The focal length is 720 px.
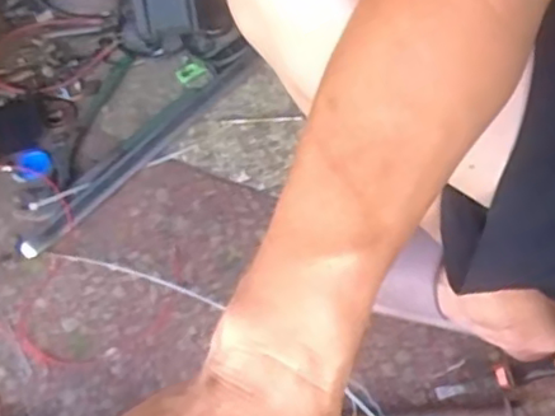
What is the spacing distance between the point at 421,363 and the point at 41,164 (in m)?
0.473

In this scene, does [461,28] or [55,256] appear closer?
[461,28]

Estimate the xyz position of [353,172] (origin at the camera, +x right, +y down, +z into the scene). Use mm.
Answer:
(31, -14, 287)

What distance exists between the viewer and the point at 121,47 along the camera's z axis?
3.003 ft

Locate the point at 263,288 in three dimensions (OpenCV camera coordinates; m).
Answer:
(-0.005, 0.031, 0.284)

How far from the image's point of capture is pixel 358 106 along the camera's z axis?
11.51 inches

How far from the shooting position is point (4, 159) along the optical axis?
0.849 m

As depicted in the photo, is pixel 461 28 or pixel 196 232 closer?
pixel 461 28

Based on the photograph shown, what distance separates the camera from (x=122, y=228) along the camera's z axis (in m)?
0.799

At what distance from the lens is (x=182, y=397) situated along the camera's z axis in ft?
0.932

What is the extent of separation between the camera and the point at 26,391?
0.724 metres

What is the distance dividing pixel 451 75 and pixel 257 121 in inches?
22.25

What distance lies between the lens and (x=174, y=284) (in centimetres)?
74.8

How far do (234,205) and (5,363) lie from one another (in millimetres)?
273

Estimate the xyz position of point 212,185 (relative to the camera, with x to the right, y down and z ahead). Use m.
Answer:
(-0.069, -0.026, 0.812)

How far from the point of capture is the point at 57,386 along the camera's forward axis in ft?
2.373

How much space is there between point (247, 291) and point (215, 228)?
0.504 meters

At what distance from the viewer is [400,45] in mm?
290

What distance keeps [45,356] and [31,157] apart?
23.8cm

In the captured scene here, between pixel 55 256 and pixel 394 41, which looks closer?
pixel 394 41

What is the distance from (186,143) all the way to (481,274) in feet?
1.546
